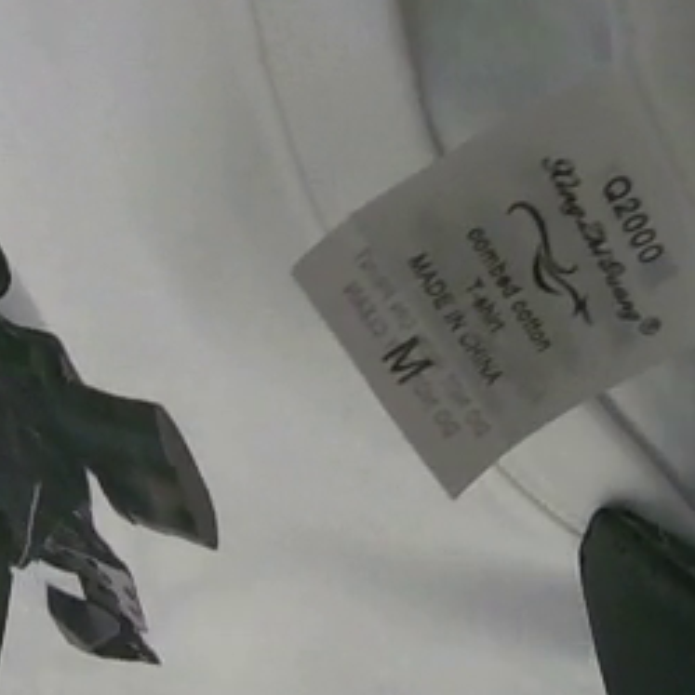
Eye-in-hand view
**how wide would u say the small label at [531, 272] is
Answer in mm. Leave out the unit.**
38

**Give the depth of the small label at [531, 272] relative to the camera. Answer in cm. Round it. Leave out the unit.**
12

